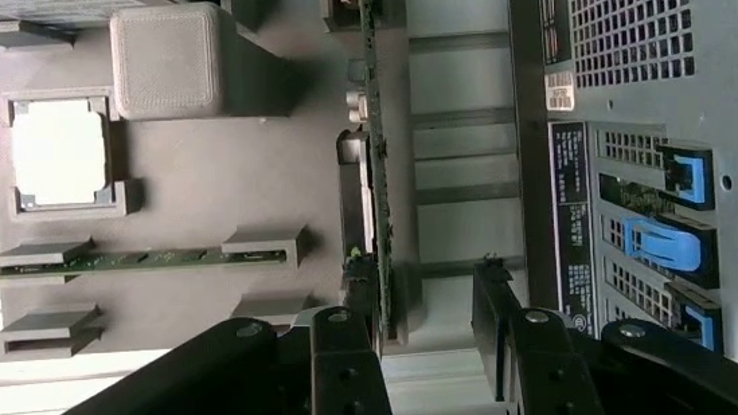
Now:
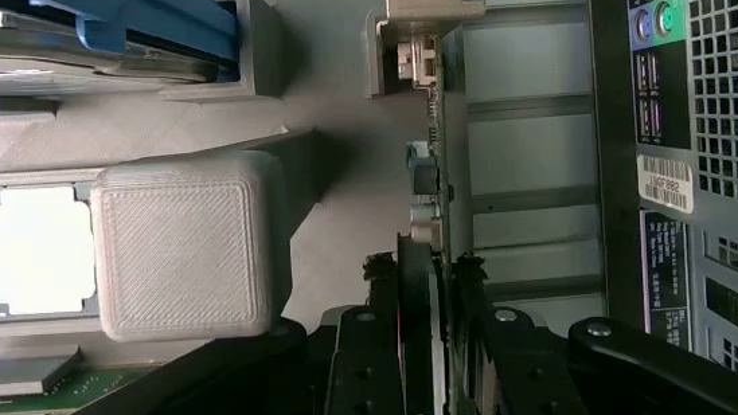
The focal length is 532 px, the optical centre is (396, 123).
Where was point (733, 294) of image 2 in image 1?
[617, 182]
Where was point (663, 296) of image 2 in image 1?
[567, 192]
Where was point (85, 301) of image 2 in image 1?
[96, 193]
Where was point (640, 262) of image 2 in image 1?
[549, 166]
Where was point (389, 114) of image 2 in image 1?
[341, 44]
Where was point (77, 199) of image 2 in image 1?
[90, 110]
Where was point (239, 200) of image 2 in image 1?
[203, 25]
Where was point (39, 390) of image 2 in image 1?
[60, 260]
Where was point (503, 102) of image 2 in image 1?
[439, 37]
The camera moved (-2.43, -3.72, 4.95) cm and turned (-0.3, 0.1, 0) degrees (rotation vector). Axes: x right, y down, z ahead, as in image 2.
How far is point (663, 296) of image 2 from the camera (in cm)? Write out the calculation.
Match in image 1: (567, 192)
Lens distortion: small
Corrected for the turn = (567, 192) rotated by (0.3, -0.1, 0) degrees = (566, 189)
Shift in y = 189 - 296 = -107 px
Pixels from centre = 189 - 123 = 66 px
Depth = (focal length * move down - pixels from centre * move ahead) / shift = (532 * (-3.72) - 66 * 4.95) / (-107) = (-1979.04 - 326.7) / (-107) = -2305.74 / (-107) = 21.5 cm
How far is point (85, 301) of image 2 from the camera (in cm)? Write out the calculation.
Match in image 1: (96, 193)
Lens distortion: small
Corrected for the turn = (96, 193) rotated by (0.3, -0.1, 0) degrees = (95, 190)
Shift in y = 190 - 301 = -111 px
Pixels from centre = 190 - 123 = 67 px
Depth = (focal length * move down - pixels from centre * move ahead) / shift = (532 * (-3.72) - 67 * 4.95) / (-111) = (-1979.04 - 331.65) / (-111) = -2310.69 / (-111) = 20.8 cm
